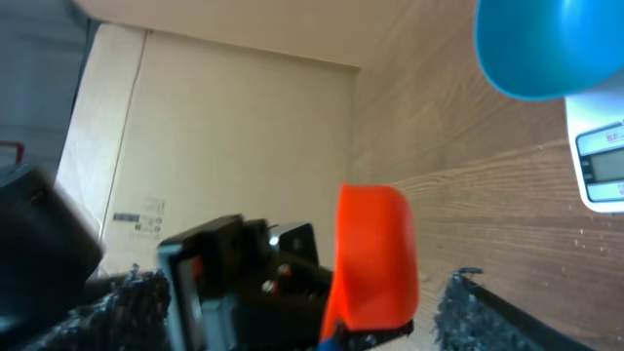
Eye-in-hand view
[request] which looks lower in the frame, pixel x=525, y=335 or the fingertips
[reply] pixel x=525, y=335
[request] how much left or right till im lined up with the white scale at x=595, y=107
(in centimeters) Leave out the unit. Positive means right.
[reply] 22.2
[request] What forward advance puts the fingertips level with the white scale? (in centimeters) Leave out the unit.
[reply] 17.5
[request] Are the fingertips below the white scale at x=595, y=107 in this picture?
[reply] yes
